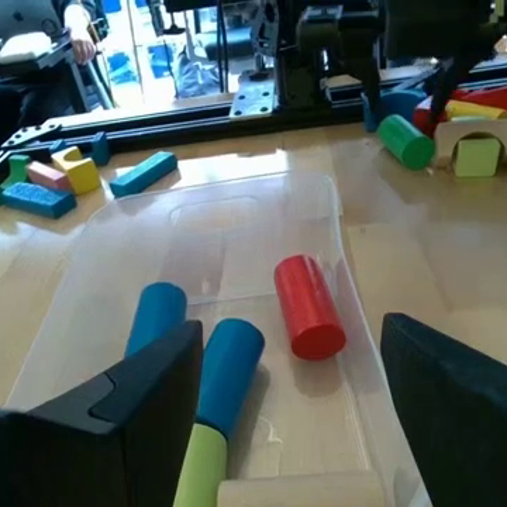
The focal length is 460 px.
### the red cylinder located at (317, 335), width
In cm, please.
~2.8 cm

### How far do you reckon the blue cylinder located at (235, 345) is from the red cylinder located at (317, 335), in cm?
~4.3 cm

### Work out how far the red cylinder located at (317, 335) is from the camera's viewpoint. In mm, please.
~236 mm

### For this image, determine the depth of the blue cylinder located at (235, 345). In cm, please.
~23.1 cm

